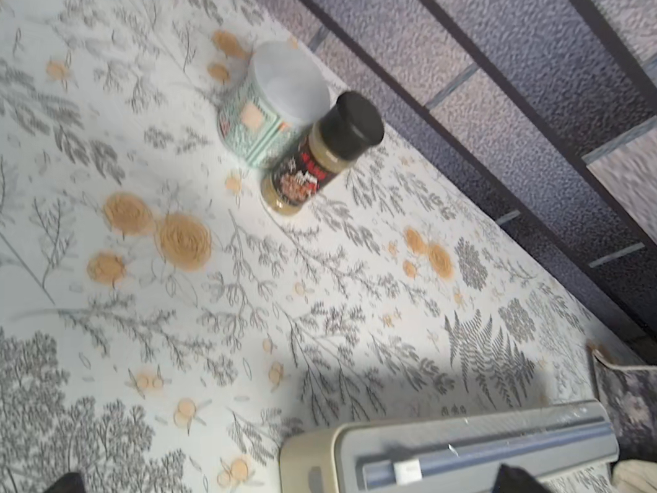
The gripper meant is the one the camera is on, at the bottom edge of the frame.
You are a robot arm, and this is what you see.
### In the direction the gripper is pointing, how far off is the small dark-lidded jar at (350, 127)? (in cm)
About 21.4 cm

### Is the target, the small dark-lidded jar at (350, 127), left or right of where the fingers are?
Right

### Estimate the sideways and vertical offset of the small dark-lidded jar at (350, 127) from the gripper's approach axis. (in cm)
4.0 cm right; 3.2 cm up

